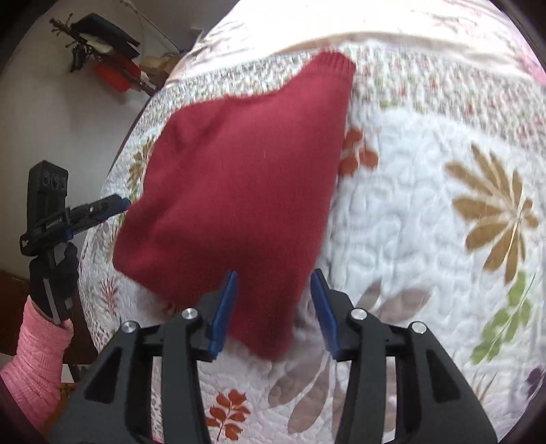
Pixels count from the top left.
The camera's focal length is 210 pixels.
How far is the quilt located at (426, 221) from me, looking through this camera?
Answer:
5.6 in.
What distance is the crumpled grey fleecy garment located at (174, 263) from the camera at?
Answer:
I can't see the crumpled grey fleecy garment here.
